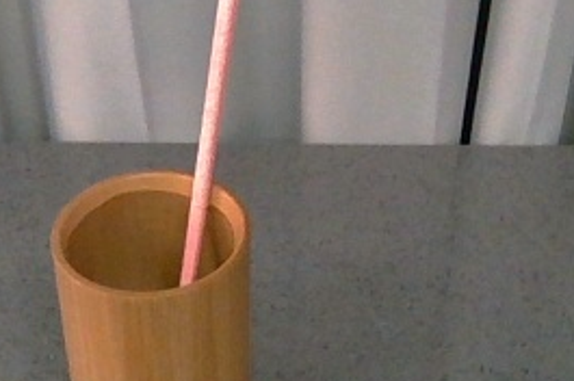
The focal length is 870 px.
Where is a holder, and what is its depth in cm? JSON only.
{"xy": [152, 343], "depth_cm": 32.9}
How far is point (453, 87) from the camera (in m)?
0.636
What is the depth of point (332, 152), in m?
0.645
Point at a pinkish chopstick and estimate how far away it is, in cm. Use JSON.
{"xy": [213, 120], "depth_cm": 36.8}
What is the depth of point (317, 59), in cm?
62.4
